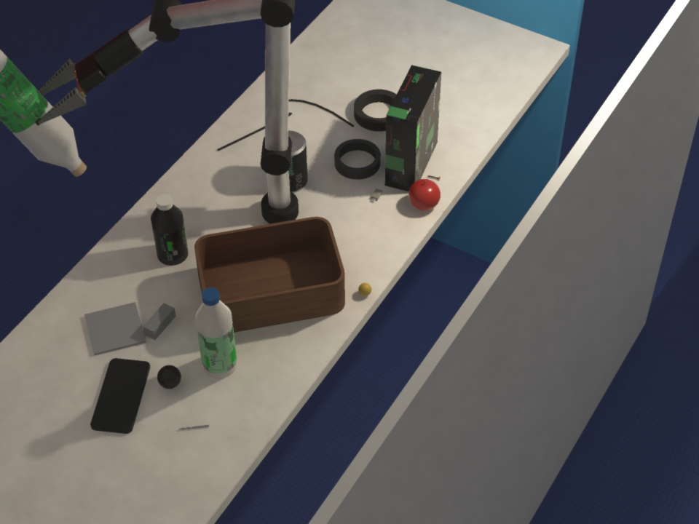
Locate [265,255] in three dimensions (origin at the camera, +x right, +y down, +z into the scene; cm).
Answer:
(-16.3, -1.2, 258.7)

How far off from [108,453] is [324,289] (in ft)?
1.587

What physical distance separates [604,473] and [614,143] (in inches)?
46.29

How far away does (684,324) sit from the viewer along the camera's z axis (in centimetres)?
352.7

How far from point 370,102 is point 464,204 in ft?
2.499

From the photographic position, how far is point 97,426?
2.326 m

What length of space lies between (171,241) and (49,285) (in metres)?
1.205

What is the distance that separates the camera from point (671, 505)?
316.7cm

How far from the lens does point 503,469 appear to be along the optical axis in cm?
259.4

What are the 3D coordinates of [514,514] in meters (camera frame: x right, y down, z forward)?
(0.360, 0.552, 2.909)

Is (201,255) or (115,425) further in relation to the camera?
(201,255)

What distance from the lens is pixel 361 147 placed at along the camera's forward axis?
2.779m

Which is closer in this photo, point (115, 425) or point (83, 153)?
point (115, 425)

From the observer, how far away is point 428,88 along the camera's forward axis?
2619 millimetres

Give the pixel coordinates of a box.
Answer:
[412, 127]

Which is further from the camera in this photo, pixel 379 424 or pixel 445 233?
pixel 445 233

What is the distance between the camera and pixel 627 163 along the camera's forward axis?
2.476m

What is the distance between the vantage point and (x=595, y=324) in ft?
9.373
